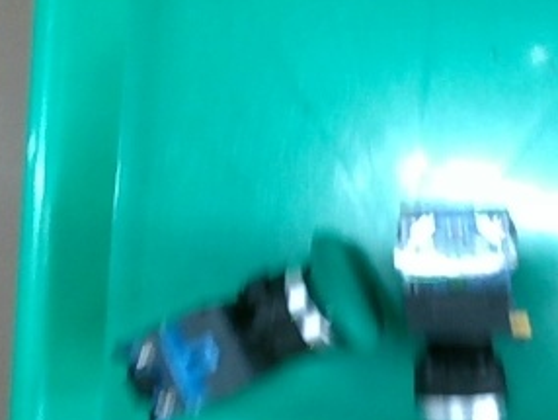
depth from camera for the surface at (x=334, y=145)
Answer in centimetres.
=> 26.3
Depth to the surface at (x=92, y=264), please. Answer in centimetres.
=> 27.8
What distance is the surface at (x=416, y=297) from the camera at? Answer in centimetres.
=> 22.4
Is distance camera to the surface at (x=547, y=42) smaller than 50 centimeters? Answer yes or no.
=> yes
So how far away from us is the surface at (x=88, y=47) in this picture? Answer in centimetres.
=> 27.4
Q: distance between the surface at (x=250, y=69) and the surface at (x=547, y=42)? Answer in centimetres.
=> 10.1
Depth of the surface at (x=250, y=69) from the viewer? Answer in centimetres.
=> 27.2
